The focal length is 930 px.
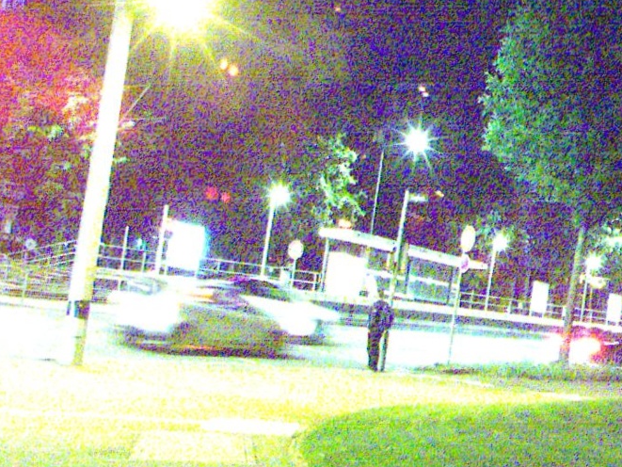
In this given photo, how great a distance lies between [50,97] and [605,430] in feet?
151

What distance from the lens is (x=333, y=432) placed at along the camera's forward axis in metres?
9.27

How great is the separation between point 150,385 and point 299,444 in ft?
14.8

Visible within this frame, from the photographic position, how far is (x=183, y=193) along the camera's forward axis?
76.0 meters

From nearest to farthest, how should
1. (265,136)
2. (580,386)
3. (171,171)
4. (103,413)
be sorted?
(103,413), (580,386), (265,136), (171,171)

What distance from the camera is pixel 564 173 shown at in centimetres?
2683

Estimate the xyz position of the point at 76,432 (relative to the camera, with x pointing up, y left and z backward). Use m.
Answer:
(-1.66, 1.95, -8.65)

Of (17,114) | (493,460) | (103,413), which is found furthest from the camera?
(17,114)

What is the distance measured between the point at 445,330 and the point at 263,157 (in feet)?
58.5

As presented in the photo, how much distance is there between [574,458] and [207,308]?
1379 centimetres

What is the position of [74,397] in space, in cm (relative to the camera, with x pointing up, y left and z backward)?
(-173, 247, -1091)

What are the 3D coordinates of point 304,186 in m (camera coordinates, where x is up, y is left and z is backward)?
(2.72, 0.20, -59.19)

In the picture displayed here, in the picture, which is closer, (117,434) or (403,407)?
(117,434)

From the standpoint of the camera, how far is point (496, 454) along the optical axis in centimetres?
727

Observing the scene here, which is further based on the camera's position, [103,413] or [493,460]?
[103,413]

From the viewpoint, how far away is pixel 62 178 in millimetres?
52628

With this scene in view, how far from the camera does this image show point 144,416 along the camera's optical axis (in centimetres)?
1003

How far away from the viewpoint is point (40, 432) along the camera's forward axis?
27.9 feet

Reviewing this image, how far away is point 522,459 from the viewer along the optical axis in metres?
6.91

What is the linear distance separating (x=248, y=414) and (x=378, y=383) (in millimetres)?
5900

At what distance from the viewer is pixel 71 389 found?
11721 mm

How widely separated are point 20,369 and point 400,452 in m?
7.53

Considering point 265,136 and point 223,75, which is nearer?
point 265,136
